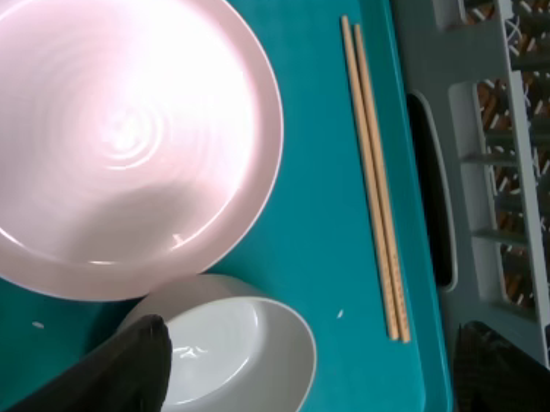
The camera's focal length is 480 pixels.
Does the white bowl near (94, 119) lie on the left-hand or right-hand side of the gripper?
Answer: left
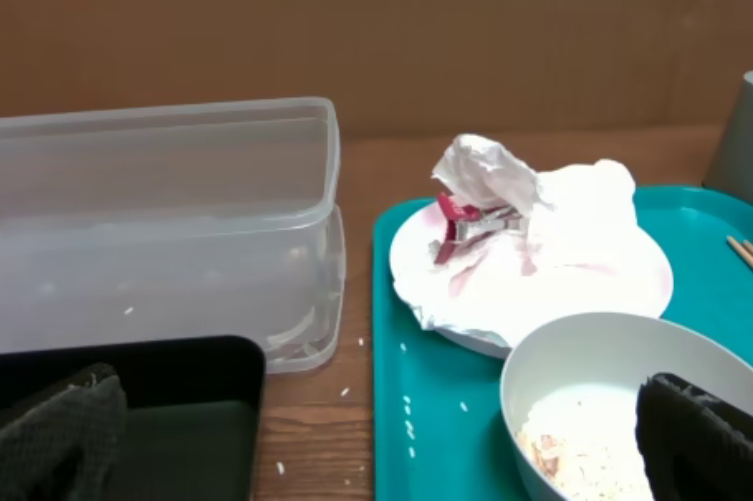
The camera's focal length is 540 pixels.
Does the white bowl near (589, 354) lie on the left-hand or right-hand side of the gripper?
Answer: right
